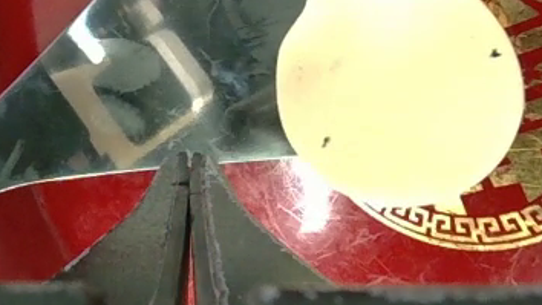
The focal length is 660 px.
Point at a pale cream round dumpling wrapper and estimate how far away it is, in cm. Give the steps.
Position in the image: (401, 85)
Endpoints: (293, 25), (507, 149)
Size in the image = sqrt((507 - 293)^2 + (149 - 25)^2) = 247 px
Actual size ≈ 5.1 cm
Depth = focal length * actual size / size in the image = 660 * 5.1 / 247 = 13.6 cm
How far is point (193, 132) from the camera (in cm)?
17.2
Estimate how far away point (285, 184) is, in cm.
17.1
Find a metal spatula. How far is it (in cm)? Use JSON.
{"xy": [144, 88], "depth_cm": 17.3}
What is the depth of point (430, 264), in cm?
15.7
